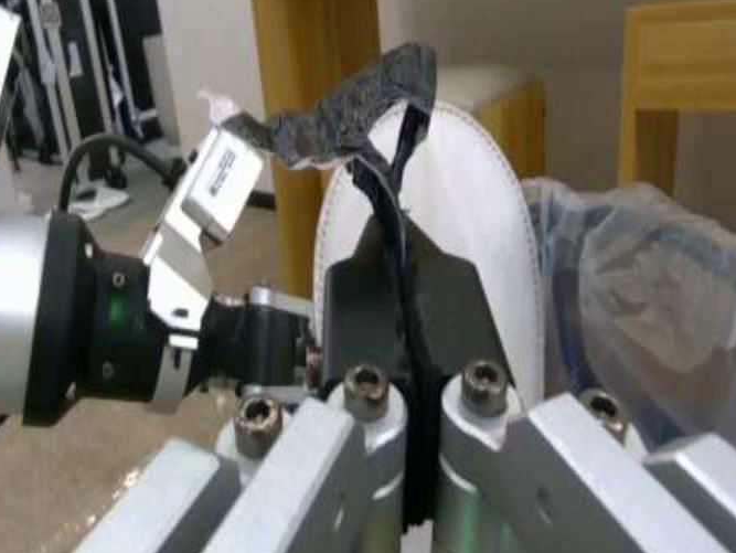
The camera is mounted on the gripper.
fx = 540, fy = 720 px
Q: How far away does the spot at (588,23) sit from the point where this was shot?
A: 116.0 cm
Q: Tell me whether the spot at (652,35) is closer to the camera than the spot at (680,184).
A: yes
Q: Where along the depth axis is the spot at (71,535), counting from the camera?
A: 84.4 cm
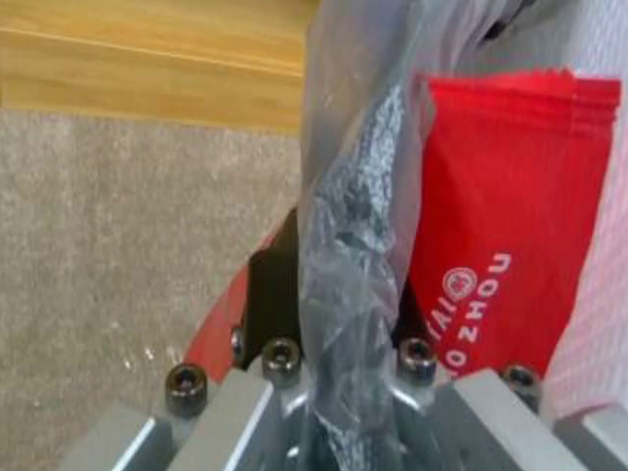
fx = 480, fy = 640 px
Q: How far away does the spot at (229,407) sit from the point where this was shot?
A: 7.9 cm
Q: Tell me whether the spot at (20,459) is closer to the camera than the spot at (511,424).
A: no
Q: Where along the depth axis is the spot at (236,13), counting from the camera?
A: 70.0 cm
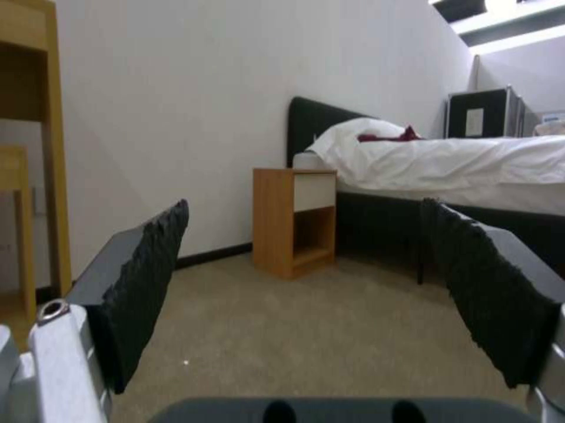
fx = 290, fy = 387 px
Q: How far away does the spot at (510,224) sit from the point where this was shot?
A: 122.6 cm
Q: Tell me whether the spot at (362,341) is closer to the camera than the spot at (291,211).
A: yes
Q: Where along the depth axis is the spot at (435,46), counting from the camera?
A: 380.5 cm
